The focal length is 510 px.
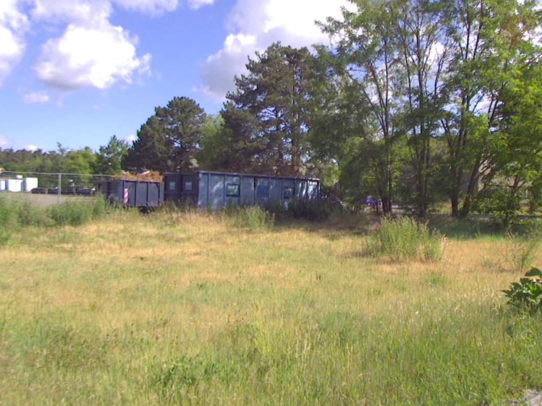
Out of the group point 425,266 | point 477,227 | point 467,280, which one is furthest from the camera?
point 477,227

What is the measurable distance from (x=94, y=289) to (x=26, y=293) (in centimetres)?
89

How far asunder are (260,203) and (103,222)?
19.5 ft

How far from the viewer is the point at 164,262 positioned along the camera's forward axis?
33.7ft

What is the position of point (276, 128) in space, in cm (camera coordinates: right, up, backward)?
(70, 883, -6296)

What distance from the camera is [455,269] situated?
30.7 feet

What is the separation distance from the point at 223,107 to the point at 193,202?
4083 cm

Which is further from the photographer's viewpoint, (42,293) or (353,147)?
(353,147)

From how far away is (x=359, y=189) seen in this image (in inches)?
853

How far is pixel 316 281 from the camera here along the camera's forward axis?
8.01 meters

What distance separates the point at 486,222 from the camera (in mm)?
16634

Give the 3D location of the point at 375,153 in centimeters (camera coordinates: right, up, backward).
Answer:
(371, 170, -1803)

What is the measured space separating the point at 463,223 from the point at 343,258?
7.18 m

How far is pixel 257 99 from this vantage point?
5996 centimetres

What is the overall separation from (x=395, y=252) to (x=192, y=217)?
25.1 feet

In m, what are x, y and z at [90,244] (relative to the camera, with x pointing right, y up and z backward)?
(-4.20, -0.93, -12.14)

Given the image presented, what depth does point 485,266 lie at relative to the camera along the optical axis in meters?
10.2

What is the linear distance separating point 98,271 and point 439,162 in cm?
1610

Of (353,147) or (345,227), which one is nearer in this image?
(345,227)

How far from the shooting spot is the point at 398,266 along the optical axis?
986 cm

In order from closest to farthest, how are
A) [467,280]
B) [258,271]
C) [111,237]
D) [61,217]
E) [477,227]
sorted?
[467,280], [258,271], [111,237], [61,217], [477,227]

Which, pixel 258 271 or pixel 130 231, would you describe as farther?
pixel 130 231

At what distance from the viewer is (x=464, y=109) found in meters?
17.1
